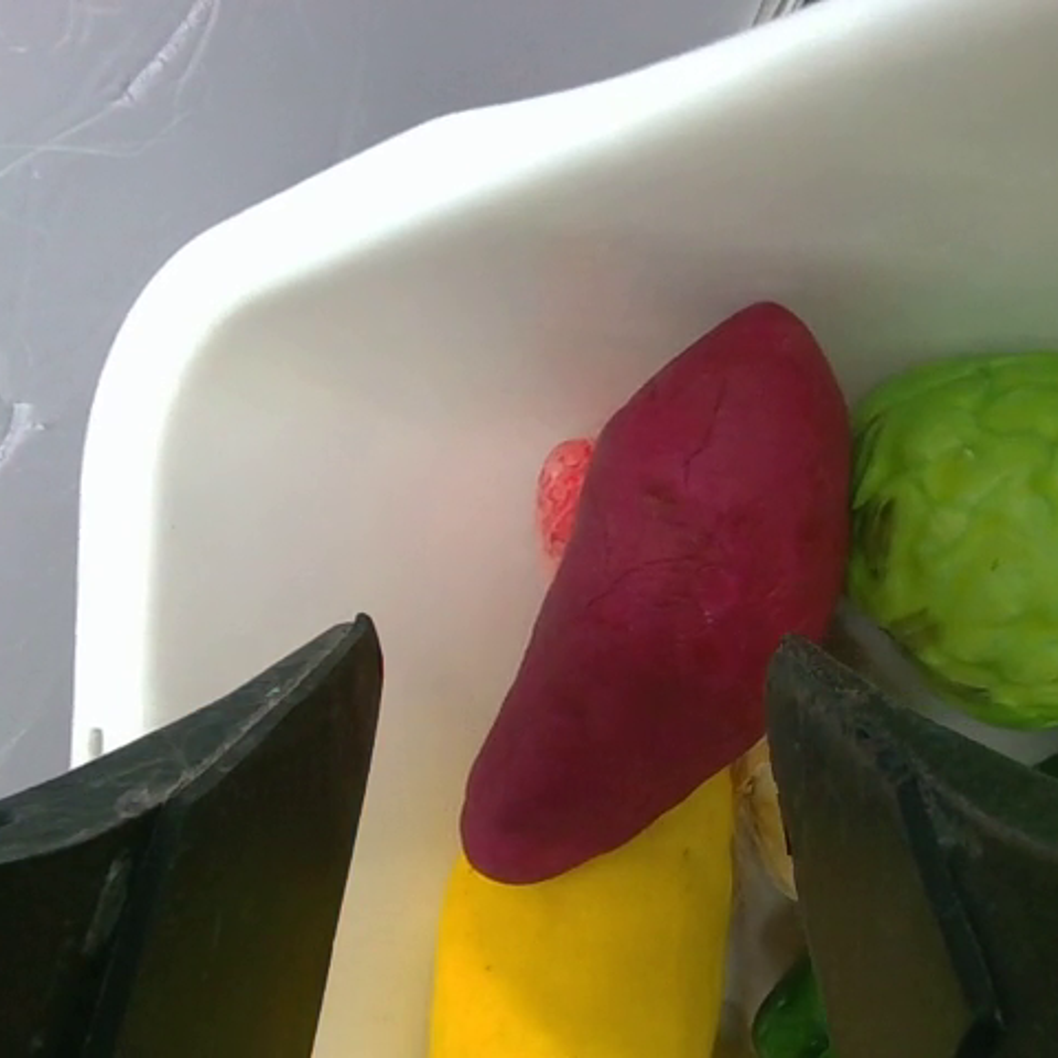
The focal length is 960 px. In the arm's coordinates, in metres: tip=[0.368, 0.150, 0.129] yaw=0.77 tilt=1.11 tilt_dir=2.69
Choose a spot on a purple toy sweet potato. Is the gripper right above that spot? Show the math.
Purple toy sweet potato: at (710, 534)
Spot straight below the gripper: (609, 658)
Gap right in the image ≈ 0.018 m
Gap up in the image ≈ 0.020 m
Image right, in the arm's axes = (cos(yaw), sin(yaw)) = (cos(0.77), sin(0.77)) = (0.718, 0.696)
Image up, in the arm's axes = (-sin(yaw), cos(yaw)) = (-0.696, 0.718)
Move = gap right × image right + gap up × image up = 0.018 × (0.718, 0.696) + 0.020 × (-0.696, 0.718) = (-0.001, 0.027) m
New position = tip + move = (0.368, 0.150) + (-0.001, 0.027) = (0.367, 0.177) m
Length of the move = √((-0.001)² + 0.027²) = 0.027 m
Lined up (within 0.02 m)? 0.027 ≥ 0.02, so no
